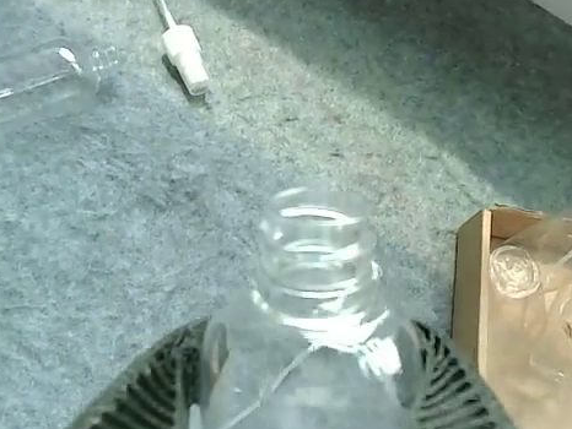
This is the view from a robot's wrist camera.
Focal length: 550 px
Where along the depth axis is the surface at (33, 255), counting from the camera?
33.0 centimetres
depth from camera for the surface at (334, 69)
40.2 centimetres
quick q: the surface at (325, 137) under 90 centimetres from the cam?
yes
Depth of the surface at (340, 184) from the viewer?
37.4 centimetres
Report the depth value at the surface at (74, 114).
36.2 centimetres
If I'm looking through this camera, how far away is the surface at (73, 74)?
37.1 centimetres
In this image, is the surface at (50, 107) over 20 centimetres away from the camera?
yes
